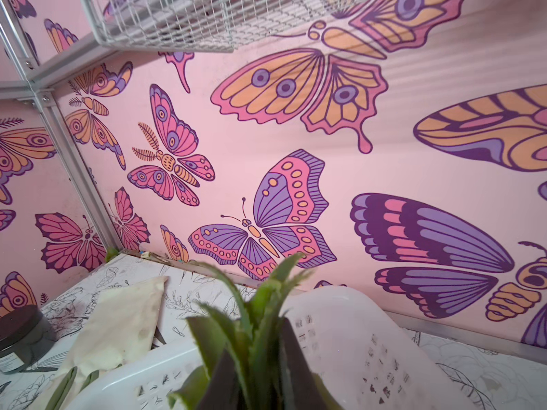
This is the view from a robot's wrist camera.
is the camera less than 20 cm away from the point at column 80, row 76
no
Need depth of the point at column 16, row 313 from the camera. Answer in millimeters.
roughly 340 mm
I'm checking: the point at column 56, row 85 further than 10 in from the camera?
yes
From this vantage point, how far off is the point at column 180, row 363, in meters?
roughly 0.193 m
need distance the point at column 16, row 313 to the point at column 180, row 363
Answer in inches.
roughly 14.0 in
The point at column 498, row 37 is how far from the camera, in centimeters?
roughly 19.9 cm
